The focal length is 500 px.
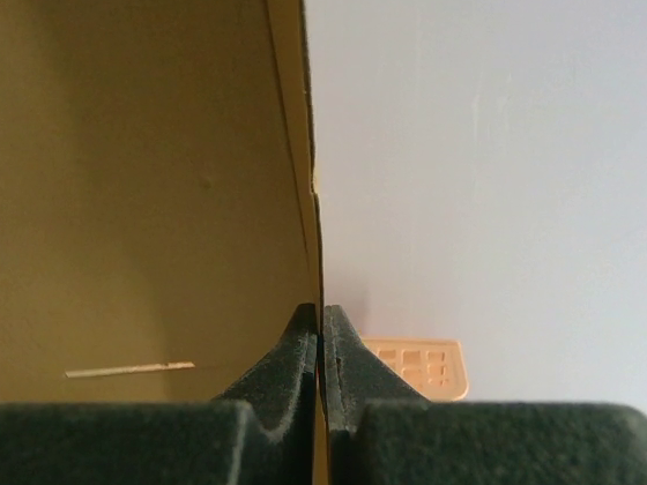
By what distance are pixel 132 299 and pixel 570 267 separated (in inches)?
15.81

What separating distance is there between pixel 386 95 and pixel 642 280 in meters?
0.292

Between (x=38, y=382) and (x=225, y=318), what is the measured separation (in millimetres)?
95

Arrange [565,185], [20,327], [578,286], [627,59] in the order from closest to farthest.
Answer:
1. [20,327]
2. [627,59]
3. [565,185]
4. [578,286]

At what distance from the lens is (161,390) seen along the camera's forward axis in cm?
21.0

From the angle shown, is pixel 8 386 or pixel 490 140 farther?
pixel 490 140

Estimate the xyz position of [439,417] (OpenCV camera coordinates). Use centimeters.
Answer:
(0.8, 1.2, 3.3)

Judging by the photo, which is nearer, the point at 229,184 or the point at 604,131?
the point at 229,184

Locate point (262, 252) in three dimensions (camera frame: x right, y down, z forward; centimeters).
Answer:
(-2.2, 0.4, 18.2)

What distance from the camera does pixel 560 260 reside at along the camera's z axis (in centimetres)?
45.7

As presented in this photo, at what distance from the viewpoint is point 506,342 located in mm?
498

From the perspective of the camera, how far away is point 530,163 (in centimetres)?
42.4

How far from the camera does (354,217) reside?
0.464 metres

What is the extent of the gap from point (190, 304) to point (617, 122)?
37.6 centimetres

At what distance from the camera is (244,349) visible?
0.199 metres

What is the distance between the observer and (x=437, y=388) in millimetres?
384

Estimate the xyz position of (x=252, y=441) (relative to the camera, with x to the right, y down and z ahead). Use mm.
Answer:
(-5, 15, 38)

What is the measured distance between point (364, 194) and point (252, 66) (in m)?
0.302

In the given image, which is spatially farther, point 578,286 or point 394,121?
point 578,286

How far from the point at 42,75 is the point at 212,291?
9.1 cm

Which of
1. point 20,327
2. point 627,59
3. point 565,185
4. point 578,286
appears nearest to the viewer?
point 20,327

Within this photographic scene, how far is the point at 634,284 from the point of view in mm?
460

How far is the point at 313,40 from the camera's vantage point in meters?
0.407
